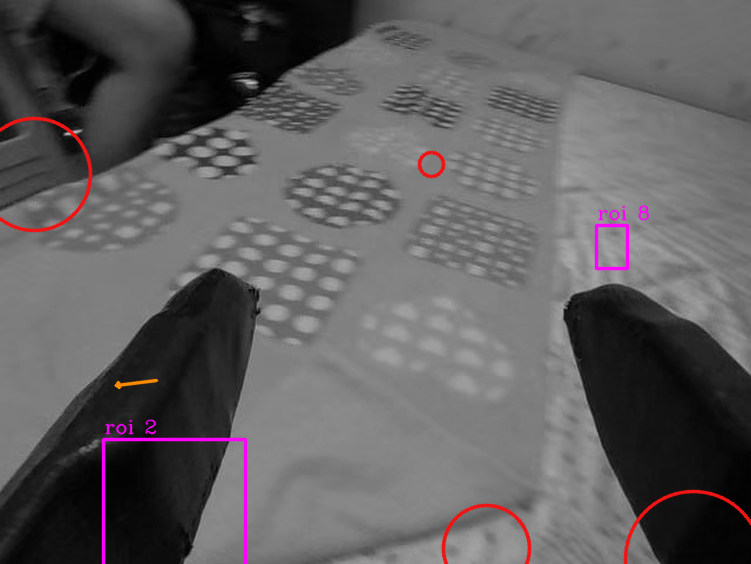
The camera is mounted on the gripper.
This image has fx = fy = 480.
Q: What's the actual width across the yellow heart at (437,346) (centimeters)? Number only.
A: 12.6
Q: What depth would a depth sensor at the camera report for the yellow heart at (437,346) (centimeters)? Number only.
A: 40.1
